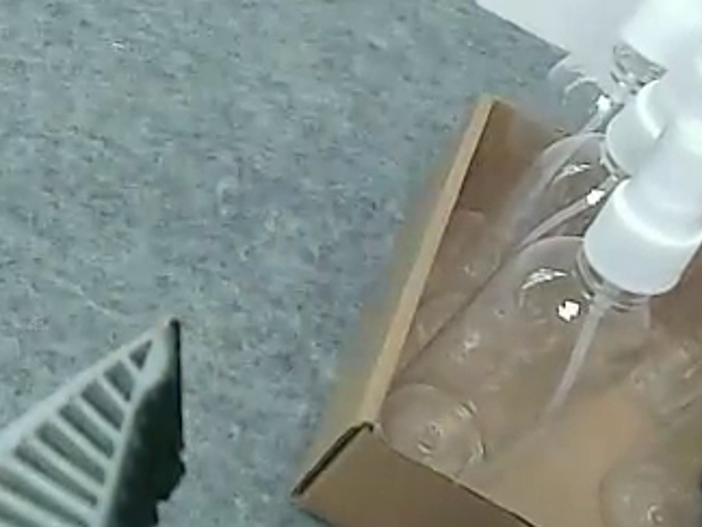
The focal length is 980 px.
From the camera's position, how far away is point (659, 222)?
24.0cm

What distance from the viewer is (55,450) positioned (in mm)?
103

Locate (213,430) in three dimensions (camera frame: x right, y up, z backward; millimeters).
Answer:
(-43, -52, -306)

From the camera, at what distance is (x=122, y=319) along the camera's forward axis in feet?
1.01

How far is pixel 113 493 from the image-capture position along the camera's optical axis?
99 millimetres

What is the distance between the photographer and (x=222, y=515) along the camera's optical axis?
0.958 feet

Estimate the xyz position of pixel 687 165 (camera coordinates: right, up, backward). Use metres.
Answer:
(0.078, 0.023, -0.233)

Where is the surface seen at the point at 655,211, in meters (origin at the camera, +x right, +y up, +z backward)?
(0.073, 0.013, -0.240)

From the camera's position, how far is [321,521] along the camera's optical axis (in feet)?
0.97

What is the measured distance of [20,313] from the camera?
0.29 m

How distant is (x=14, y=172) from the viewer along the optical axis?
0.33 metres

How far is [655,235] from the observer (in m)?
0.24
